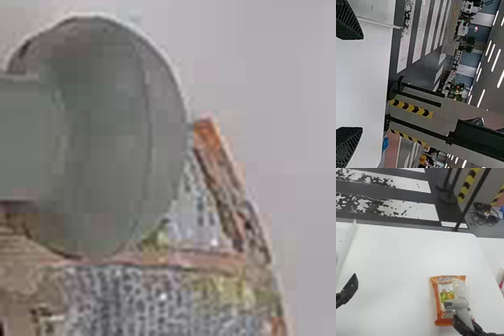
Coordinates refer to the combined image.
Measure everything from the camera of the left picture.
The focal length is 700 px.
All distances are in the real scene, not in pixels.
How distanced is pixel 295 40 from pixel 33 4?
8.75 inches

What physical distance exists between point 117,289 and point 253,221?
0.334ft

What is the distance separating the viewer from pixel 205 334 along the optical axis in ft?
0.920

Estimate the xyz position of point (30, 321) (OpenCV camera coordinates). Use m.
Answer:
(-0.045, 0.050, 0.231)

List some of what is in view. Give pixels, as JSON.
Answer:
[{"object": "scanner", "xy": [108, 137]}]

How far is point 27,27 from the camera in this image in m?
0.343

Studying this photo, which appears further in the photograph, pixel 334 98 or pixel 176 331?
pixel 334 98

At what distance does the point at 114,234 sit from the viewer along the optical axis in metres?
0.218

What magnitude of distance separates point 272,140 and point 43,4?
177 mm

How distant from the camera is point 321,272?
44.9 centimetres

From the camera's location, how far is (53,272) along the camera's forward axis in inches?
9.54

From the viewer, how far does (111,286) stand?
0.838 feet

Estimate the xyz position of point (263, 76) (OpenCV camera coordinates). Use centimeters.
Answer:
(6.3, -6.2, 46.5)

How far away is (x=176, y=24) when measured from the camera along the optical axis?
1.370ft

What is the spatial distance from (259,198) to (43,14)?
0.560 ft

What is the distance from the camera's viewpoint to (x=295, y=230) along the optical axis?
1.451ft
